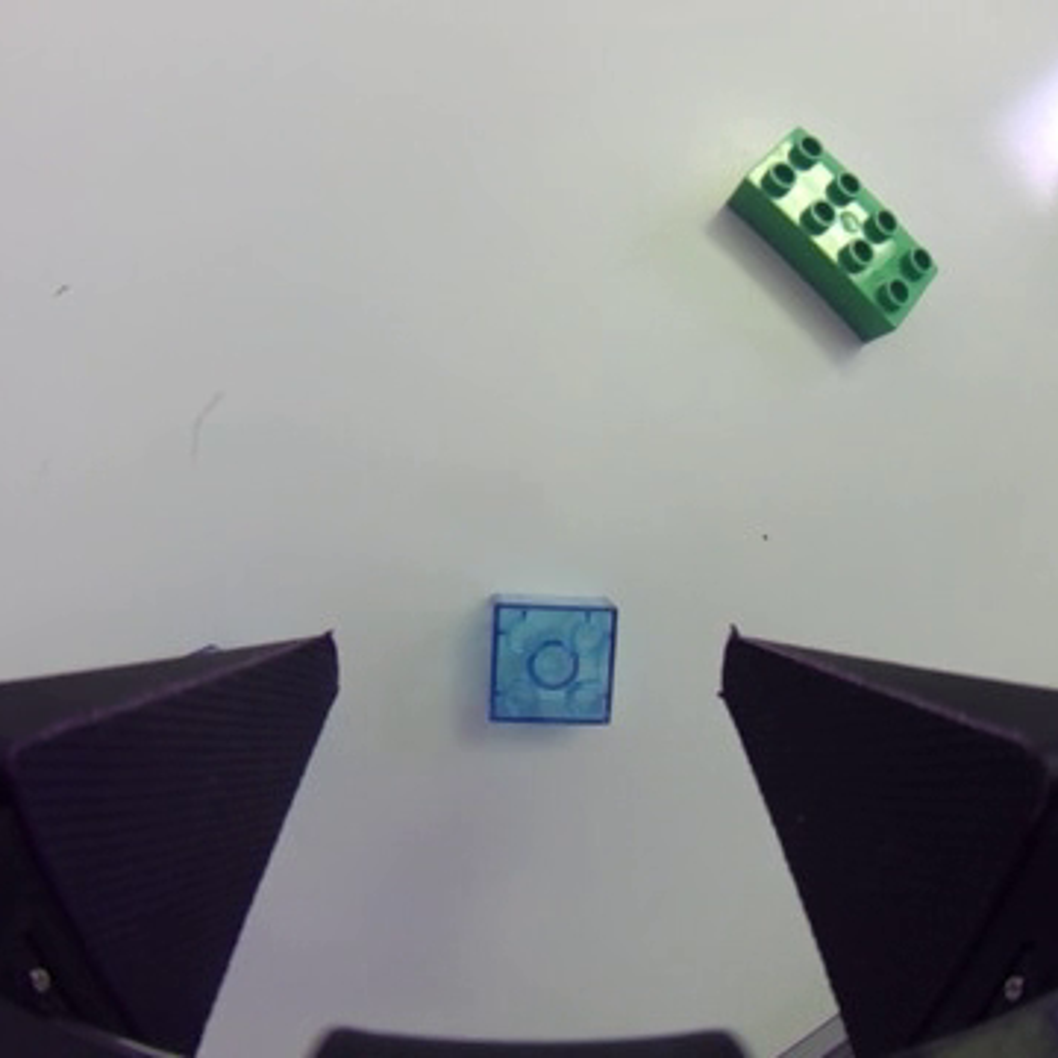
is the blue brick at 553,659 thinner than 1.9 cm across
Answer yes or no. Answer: no
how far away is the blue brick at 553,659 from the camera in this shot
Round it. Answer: 16 cm
